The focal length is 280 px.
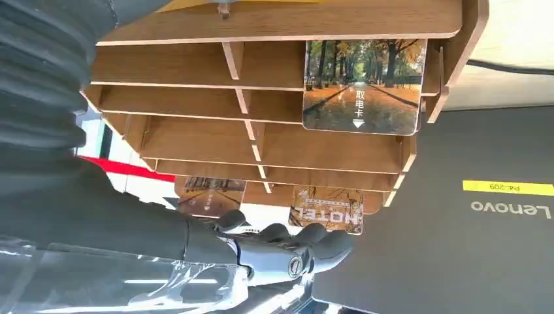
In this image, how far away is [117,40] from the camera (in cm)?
13.1

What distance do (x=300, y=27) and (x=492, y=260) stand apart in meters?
0.260

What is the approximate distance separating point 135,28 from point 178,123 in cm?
10.7

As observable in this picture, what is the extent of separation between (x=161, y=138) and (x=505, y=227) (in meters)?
0.310

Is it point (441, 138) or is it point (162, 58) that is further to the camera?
point (441, 138)

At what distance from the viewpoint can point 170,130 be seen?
0.755 feet

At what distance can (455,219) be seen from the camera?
0.876 ft

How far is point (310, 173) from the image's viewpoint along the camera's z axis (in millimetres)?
220

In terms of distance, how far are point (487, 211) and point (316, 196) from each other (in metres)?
0.174

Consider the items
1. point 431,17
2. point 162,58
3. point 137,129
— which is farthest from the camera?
point 137,129

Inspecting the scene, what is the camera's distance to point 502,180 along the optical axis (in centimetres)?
26.9

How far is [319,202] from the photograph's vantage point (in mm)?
211

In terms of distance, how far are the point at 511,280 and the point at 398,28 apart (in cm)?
24.5

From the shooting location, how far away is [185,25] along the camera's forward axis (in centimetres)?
12.6

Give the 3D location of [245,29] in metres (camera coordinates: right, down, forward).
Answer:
(-0.013, -0.055, 0.120)

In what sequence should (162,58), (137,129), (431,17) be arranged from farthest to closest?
1. (137,129)
2. (162,58)
3. (431,17)

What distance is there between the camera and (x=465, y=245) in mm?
254

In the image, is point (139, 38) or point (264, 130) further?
point (264, 130)

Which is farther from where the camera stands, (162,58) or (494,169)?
(494,169)

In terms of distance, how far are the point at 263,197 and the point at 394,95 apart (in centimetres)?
14.3

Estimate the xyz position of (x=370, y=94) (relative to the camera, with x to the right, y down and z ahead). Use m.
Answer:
(0.043, -0.030, 0.131)

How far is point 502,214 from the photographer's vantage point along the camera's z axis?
256 millimetres

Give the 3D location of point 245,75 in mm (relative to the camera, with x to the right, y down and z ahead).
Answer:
(-17, -43, 145)
